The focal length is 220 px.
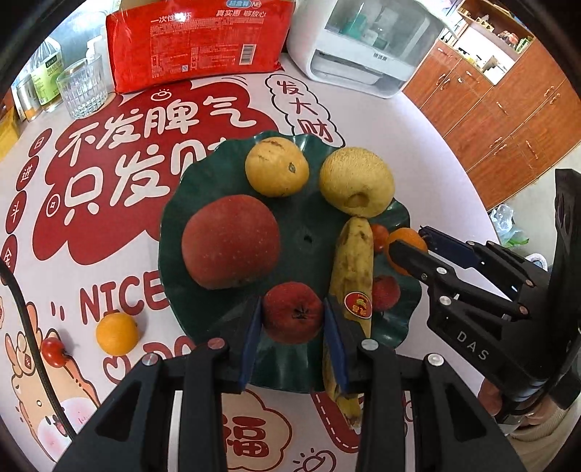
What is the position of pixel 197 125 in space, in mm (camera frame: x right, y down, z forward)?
(-109, -144, 223)

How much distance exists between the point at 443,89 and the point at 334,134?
1.811 m

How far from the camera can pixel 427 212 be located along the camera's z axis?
11.01 inches

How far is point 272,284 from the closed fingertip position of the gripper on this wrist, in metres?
0.045

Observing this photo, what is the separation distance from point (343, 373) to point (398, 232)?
0.421ft

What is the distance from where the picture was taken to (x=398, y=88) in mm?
358

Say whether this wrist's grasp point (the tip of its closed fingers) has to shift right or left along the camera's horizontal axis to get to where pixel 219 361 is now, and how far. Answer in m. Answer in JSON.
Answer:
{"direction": "left", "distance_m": 0.024}

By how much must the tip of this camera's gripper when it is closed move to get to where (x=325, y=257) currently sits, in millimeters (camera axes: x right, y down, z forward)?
(32, -25, 64)

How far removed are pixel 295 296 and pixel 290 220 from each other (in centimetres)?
10.1

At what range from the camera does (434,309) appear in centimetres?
8.9

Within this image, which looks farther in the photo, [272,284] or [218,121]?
[218,121]

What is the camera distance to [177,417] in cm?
11.8

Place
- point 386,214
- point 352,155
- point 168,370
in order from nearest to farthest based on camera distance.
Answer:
point 168,370, point 352,155, point 386,214

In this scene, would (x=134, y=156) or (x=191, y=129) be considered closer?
(x=134, y=156)

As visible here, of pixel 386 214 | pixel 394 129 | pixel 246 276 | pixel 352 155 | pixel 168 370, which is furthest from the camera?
pixel 394 129

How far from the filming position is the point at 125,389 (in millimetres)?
46

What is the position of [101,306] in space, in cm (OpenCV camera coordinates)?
(-15.6, 5.0, 13.1)

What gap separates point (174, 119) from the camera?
219 millimetres

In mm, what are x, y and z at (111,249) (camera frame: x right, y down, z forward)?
(-156, 3, 150)

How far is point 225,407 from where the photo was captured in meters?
0.134

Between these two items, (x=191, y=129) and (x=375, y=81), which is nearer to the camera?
(x=191, y=129)

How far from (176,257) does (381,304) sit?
0.163 meters

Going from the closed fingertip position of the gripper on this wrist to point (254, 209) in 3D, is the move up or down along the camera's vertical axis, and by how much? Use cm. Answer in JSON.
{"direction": "up", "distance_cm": 5.7}

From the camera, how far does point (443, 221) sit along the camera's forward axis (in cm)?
28.6

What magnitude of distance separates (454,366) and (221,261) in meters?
0.306

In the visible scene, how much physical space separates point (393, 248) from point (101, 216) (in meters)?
0.255

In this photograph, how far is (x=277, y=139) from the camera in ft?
0.550
